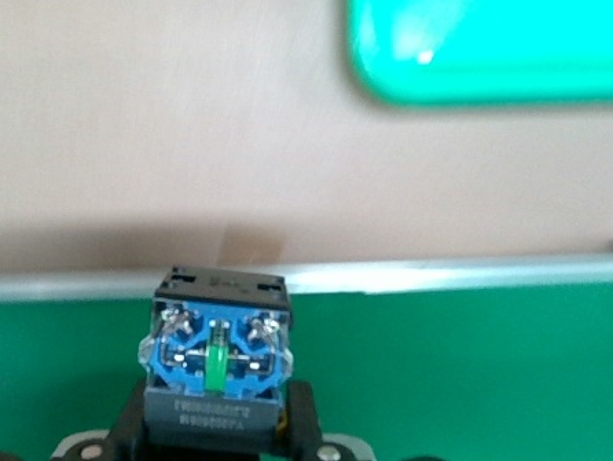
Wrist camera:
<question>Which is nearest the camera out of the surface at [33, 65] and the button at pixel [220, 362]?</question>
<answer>the button at pixel [220, 362]</answer>
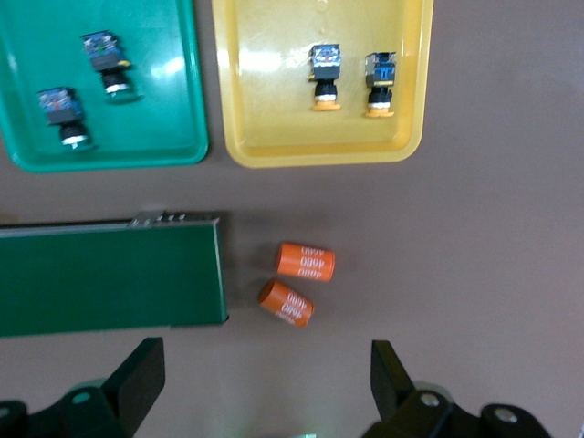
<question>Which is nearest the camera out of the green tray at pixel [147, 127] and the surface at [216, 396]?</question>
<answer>the green tray at pixel [147, 127]</answer>
